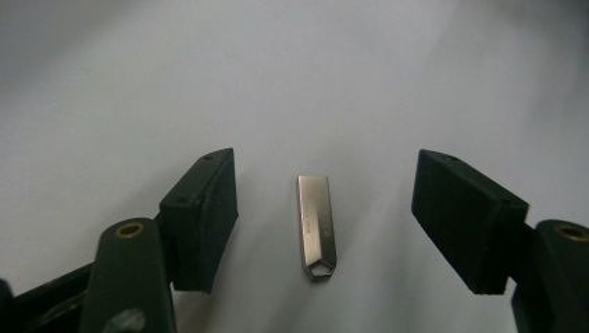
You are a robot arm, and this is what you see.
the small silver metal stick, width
1.2 centimeters.
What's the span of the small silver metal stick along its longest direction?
4.0 centimeters.
